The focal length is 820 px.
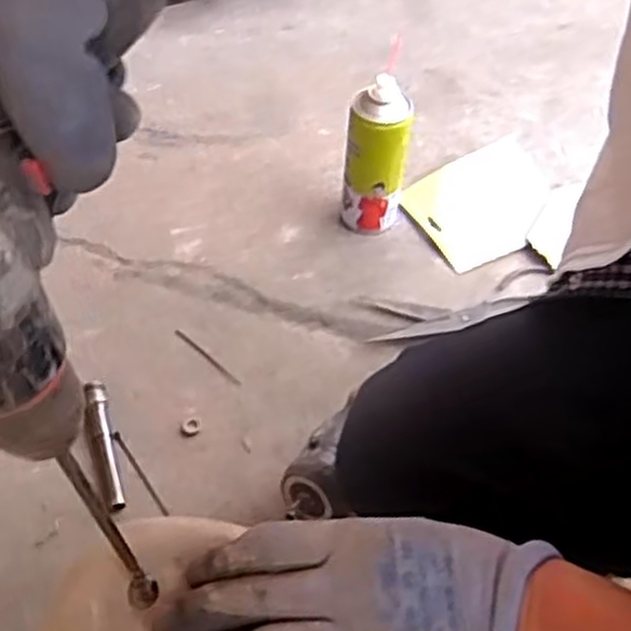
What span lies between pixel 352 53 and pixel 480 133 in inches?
9.01

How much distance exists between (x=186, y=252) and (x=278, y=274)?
0.347ft

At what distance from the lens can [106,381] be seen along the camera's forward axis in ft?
2.568

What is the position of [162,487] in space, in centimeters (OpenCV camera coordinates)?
(-13.4, 15.1, 72.2)

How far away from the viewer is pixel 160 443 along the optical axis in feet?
2.456

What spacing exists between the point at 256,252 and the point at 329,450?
12.26 inches

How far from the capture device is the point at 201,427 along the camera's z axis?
760 mm

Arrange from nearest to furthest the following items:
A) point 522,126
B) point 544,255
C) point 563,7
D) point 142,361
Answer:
point 142,361 → point 544,255 → point 522,126 → point 563,7

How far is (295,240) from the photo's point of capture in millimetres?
922

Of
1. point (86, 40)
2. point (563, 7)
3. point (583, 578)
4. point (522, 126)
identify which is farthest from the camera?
point (563, 7)

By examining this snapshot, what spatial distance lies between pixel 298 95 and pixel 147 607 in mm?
802

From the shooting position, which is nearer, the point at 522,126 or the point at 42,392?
the point at 42,392

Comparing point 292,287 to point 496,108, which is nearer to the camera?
point 292,287

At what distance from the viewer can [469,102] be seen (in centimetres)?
107.4

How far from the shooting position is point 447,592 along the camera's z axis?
1.219ft

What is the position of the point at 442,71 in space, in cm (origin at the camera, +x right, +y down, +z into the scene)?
(17.1, -33.0, 111.5)

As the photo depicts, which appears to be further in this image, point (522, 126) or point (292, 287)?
point (522, 126)

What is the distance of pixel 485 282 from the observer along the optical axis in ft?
2.890

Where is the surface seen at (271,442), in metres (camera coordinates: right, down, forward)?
(-0.040, 0.116, 0.754)

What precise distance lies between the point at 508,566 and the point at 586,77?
0.901m

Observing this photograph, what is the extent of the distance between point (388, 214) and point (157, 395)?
13.28 inches

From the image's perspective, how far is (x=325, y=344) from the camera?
0.825 m

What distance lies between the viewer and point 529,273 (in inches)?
34.60
